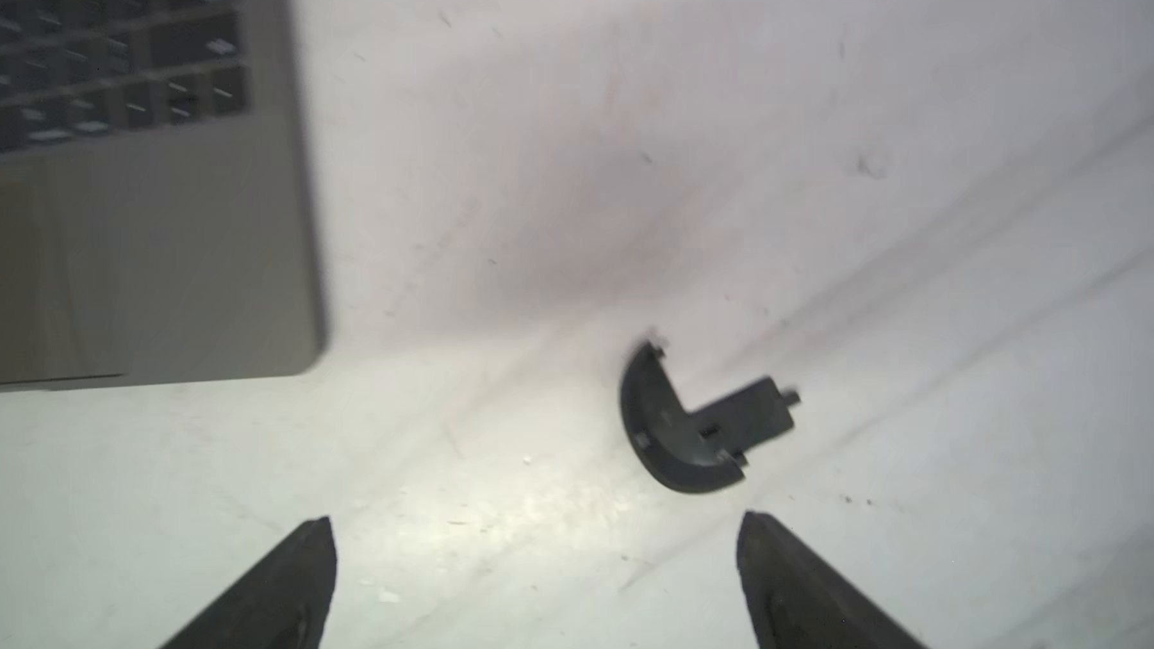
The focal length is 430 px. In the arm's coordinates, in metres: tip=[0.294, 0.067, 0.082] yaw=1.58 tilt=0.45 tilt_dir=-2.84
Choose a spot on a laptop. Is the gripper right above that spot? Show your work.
Laptop: pixel (122, 249)
Where the gripper would land: (559, 431)
Gap right in the picture ~ -0.177 m
Gap up in the picture ~ 0.065 m
Picture right, in the arm's axes = (cos(yaw), sin(yaw)) = (cos(1.58), sin(1.58)) = (-0.009, 1.000)
Picture up, in the arm's axes = (-sin(yaw), cos(yaw)) = (-1.000, -0.009)
Move = gap right * picture right + gap up * picture up = -0.177 * (-0.009, 1.000) + 0.065 * (-1.000, -0.009) = (-0.063, -0.178) m
Goal = tip + move = (0.294, 0.067) + (-0.063, -0.178) = (0.231, -0.111) m
Distance to move = sqrt((-0.063)**2 + (-0.178)**2) = 0.189 m
Lined up (within 0.02 m)? 0.189 >= 0.02, so no
